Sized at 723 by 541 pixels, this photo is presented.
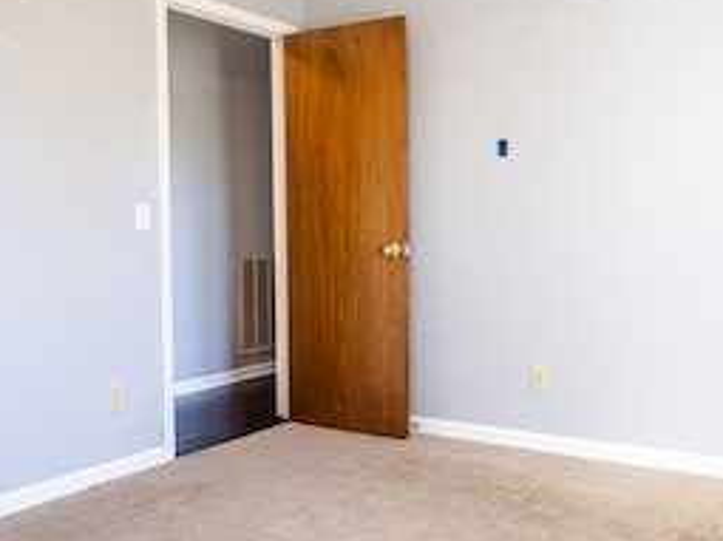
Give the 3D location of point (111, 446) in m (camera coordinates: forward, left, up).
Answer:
(3.39, 1.00, -0.75)

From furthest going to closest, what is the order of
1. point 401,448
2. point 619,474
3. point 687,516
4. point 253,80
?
point 253,80, point 401,448, point 619,474, point 687,516

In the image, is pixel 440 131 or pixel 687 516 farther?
pixel 440 131

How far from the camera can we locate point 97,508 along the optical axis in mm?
3029

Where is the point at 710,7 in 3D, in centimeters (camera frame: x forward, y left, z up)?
(268, -147, 111)

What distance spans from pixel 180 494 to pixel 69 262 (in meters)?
1.05

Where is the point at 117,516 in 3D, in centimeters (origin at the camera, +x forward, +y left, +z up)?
(293, 84, -91)

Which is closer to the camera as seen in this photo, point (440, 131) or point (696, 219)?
point (696, 219)

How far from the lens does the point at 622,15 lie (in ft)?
9.60

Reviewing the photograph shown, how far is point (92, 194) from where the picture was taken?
3293mm

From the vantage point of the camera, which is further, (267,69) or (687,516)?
(267,69)

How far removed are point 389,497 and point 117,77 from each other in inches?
84.1

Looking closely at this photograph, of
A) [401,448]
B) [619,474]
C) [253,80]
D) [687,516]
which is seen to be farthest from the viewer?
[253,80]

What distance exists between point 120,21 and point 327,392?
6.71 feet

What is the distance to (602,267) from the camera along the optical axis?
307cm

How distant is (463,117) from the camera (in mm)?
3490

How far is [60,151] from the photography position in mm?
3179

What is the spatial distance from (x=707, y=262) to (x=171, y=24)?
372 centimetres

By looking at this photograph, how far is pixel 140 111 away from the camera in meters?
3.43

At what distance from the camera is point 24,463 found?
10.2 feet

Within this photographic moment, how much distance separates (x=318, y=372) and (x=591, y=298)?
1600 millimetres

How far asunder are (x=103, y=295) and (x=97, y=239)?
244 millimetres

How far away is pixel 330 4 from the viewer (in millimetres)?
4004
